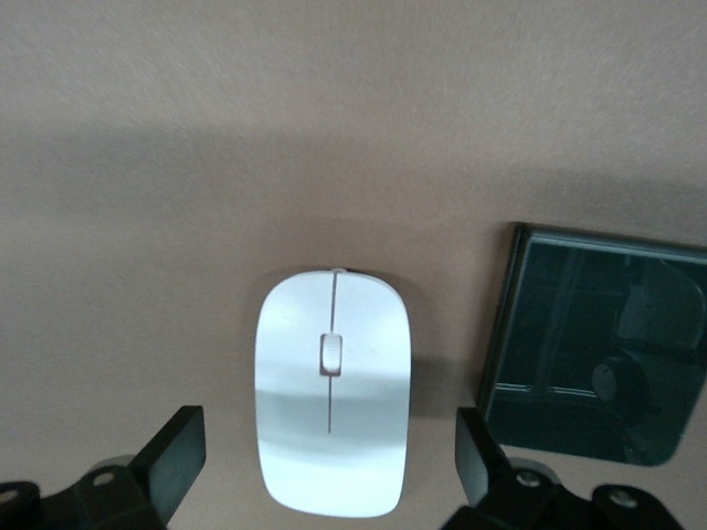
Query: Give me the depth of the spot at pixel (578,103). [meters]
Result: 0.137 metres
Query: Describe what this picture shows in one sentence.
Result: A white computer mouse lies on a beige surface beside a dark, glossy, reflective object, with two black gripper fingers at the bottom of the view.
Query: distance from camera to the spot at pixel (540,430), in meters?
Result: 0.161 metres
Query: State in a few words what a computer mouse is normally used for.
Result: Moving a computer's cursor
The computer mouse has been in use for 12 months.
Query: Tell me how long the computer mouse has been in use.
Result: The computer mouse has been in use for 12 months.
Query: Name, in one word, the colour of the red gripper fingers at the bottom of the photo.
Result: Black
